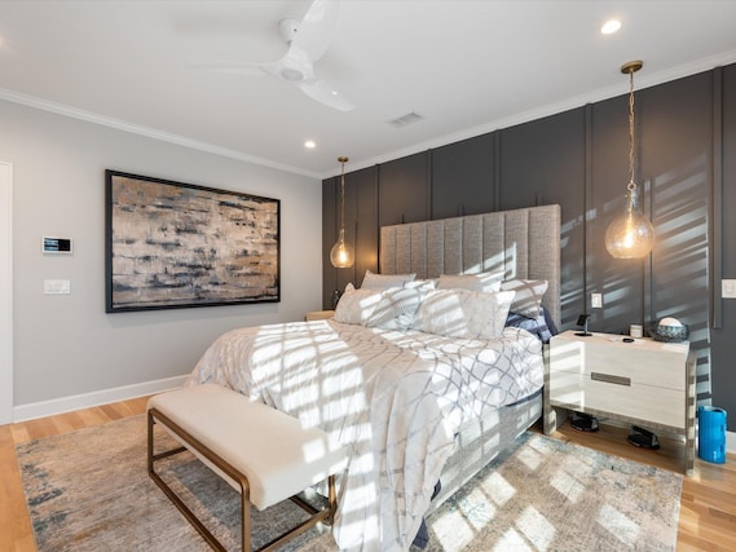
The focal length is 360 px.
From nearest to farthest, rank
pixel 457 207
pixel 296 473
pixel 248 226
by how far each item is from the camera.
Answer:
pixel 296 473 → pixel 457 207 → pixel 248 226

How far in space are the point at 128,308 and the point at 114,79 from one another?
6.90 ft

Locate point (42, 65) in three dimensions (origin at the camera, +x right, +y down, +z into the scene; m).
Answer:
(-2.38, -1.54, 2.76)

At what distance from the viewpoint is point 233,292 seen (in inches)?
178

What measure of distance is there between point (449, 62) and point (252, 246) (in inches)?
125

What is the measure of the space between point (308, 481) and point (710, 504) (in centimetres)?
215

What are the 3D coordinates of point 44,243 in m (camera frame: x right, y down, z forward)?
(-2.89, -0.29, 3.37)

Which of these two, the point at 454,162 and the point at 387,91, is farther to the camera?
the point at 454,162

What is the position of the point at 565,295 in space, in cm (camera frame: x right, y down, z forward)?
(176, 17, 314)

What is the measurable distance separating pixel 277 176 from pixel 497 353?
3.91 metres

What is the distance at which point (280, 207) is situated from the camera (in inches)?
198

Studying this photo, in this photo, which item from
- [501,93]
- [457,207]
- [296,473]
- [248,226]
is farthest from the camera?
[248,226]

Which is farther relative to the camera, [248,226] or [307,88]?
[248,226]

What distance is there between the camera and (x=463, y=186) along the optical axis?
389cm

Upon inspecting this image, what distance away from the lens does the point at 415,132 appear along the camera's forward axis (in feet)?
12.8

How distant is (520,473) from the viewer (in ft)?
7.23

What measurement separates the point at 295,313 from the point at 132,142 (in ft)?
8.97

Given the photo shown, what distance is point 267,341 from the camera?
2489 mm

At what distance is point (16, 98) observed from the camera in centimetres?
323

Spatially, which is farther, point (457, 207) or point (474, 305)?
point (457, 207)

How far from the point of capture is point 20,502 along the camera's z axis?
82.5 inches

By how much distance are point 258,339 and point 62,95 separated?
9.10ft

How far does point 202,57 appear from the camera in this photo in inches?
103
